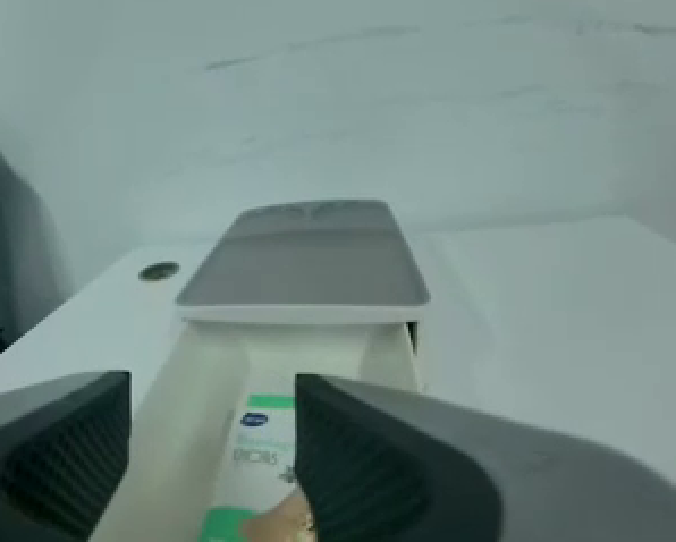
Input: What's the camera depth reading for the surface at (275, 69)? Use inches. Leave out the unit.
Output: 18.4
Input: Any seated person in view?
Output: No.
